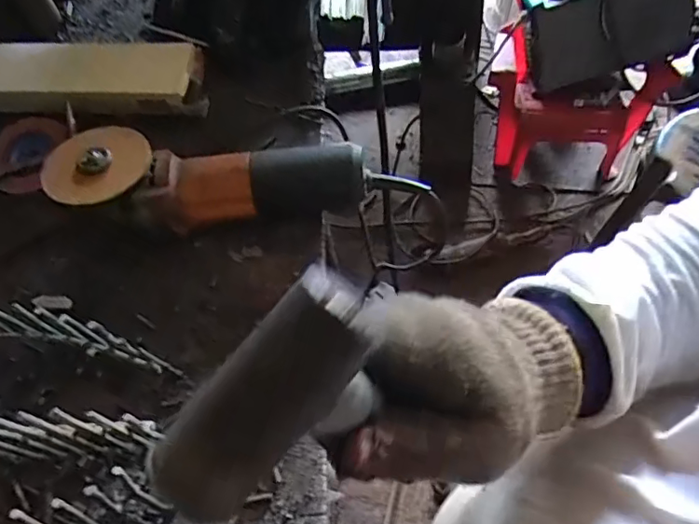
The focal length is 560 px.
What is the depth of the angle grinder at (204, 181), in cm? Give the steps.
Edges: (42, 171), (364, 194)
Actual span ≈ 30.2 cm
Apparent span = sqrt((364 - 42)^2 + (194 - 171)^2) = 323 px
Distance from the camera = focal length * actual span / apparent span = 560 * 30.2 / 323 = 52.4 cm
